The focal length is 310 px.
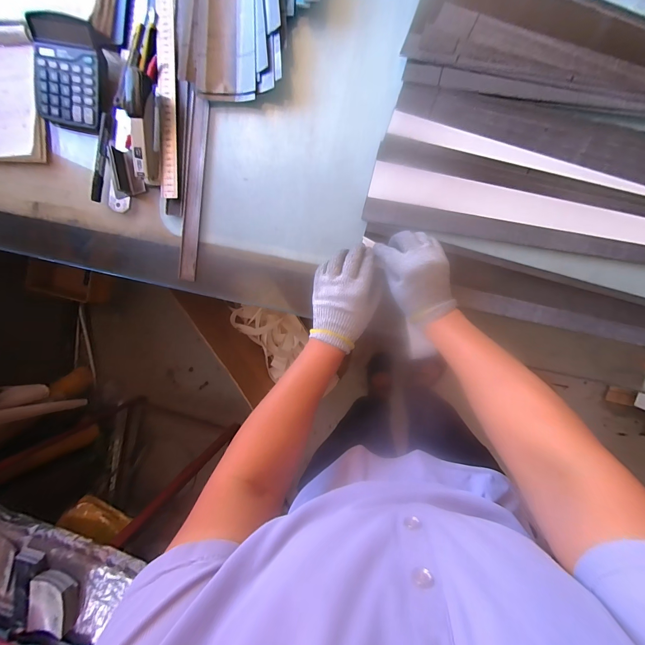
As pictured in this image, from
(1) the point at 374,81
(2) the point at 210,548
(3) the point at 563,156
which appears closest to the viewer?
(2) the point at 210,548

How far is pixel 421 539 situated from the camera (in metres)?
0.221

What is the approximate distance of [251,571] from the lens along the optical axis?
23.0cm

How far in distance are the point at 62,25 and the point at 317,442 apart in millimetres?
1288

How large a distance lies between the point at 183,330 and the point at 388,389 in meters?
0.959

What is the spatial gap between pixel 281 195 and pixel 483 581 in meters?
0.506

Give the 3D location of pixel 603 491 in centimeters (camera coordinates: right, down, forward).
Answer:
(20.9, 12.6, 22.6)

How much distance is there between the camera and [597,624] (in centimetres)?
16.0

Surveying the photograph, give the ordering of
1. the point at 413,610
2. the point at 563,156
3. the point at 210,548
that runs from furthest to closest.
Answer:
1. the point at 563,156
2. the point at 210,548
3. the point at 413,610

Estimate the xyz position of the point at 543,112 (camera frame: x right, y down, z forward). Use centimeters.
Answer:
(29.4, -27.8, 40.7)

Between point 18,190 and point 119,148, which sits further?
point 18,190

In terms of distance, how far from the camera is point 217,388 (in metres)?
1.536

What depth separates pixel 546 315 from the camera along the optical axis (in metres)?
0.444

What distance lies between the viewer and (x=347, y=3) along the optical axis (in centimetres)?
46.9

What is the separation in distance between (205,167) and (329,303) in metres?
0.314

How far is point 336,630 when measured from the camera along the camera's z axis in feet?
0.560

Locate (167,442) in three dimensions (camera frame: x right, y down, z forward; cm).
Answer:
(-81.5, 63.3, 160.7)

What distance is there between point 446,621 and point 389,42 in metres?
0.651

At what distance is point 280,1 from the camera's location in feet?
1.447

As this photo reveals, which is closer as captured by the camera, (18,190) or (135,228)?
(135,228)

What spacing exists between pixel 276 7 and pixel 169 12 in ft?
0.643

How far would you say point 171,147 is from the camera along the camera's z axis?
1.657 feet

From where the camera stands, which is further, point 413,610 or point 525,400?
point 525,400
